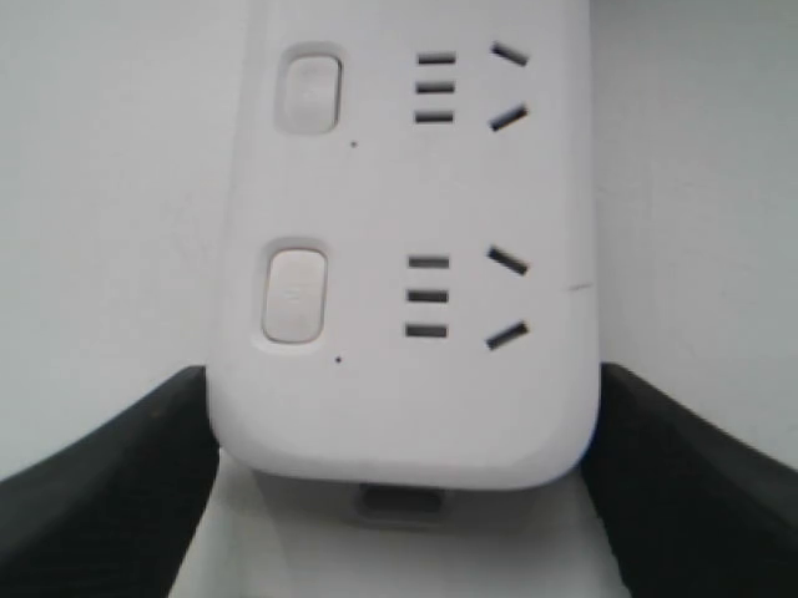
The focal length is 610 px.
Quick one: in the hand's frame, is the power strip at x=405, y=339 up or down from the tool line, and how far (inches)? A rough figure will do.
1 inch up.
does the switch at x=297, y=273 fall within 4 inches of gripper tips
yes
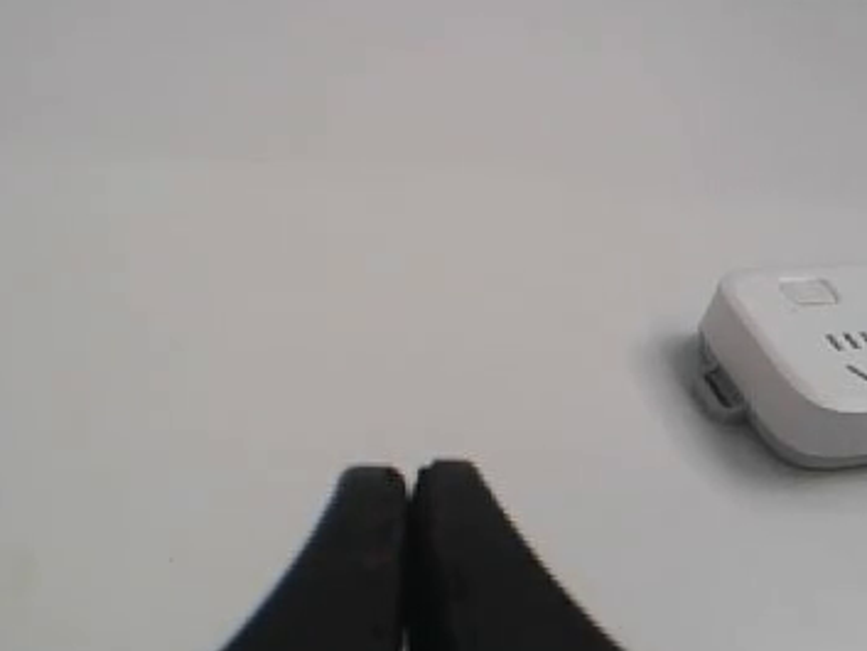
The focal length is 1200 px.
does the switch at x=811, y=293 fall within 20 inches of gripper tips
yes
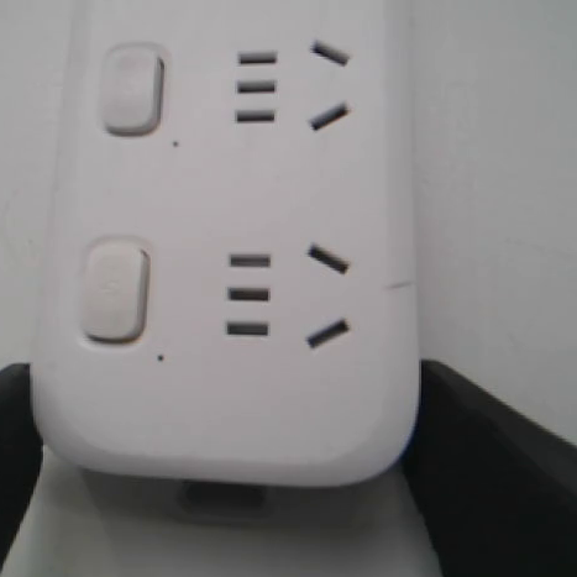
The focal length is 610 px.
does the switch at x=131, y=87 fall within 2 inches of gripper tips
no
